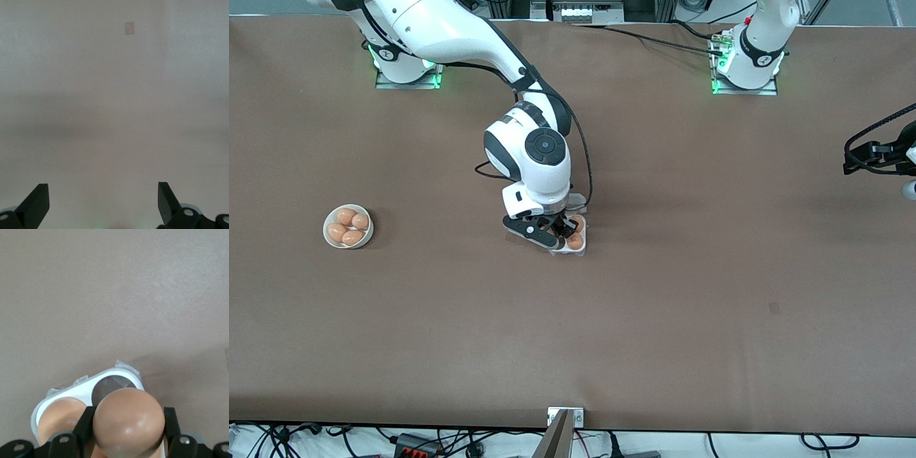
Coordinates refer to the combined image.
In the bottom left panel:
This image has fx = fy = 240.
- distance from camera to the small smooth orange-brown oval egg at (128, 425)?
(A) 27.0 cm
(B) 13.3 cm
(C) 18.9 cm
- B
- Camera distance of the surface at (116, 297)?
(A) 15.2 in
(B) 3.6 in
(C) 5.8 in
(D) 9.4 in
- D
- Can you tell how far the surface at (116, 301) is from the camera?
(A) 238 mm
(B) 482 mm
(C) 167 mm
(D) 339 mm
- A
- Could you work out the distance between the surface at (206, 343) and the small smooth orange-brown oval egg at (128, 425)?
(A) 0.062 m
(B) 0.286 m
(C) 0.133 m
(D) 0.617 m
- C
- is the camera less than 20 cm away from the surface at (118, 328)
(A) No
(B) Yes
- A
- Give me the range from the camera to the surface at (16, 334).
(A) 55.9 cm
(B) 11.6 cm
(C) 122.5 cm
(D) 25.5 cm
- D
